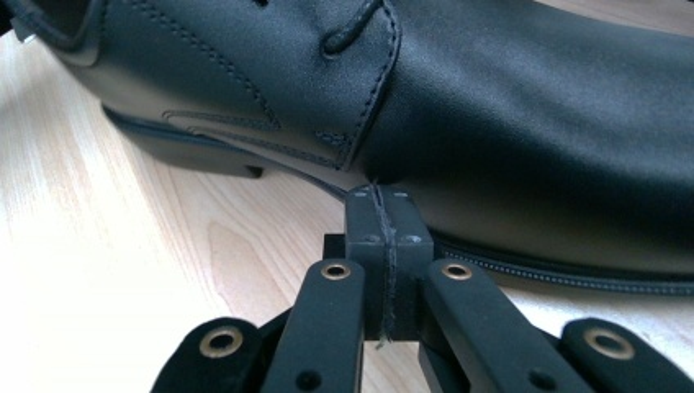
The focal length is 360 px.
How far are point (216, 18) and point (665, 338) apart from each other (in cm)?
15.1

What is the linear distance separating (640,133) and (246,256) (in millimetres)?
139

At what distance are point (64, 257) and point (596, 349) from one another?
8.71 inches

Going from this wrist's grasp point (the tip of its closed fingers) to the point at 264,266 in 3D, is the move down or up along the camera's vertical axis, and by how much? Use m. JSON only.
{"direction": "down", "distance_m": 0.021}

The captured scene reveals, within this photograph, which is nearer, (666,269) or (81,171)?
(666,269)

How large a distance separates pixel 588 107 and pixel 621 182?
1.9 cm

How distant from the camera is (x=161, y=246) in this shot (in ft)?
0.549

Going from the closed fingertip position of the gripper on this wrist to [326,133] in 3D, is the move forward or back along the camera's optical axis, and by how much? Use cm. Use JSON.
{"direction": "back", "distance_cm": 1.8}

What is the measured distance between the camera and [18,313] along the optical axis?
0.561 ft

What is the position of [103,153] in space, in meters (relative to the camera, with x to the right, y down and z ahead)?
(-0.143, -0.026, 0.209)

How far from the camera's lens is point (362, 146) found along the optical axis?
9.5 centimetres

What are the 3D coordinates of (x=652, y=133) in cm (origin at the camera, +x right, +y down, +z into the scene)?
(7.1, -1.5, 8.1)

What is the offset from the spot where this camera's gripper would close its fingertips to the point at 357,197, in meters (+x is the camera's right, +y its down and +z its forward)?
(-0.006, -0.008, -0.015)

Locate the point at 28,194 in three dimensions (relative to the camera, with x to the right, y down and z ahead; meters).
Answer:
(-0.188, -0.002, 0.210)

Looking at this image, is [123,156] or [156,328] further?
[123,156]

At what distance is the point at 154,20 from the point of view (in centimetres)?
8.7

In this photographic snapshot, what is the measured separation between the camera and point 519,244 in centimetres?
9.8

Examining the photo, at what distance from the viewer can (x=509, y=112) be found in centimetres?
8.3

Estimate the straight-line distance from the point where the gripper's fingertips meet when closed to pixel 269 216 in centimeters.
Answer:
6.4

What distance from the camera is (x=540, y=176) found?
10.2 cm

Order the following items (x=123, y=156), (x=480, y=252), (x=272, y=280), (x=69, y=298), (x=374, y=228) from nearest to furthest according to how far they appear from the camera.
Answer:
(x=374, y=228) → (x=480, y=252) → (x=272, y=280) → (x=69, y=298) → (x=123, y=156)

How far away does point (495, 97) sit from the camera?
0.084 meters

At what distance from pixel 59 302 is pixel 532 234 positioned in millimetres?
204

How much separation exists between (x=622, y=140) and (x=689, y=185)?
17mm

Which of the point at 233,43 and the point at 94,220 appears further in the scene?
the point at 94,220

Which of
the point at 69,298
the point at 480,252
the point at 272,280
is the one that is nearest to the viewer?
the point at 480,252

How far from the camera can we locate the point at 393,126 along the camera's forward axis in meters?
0.089
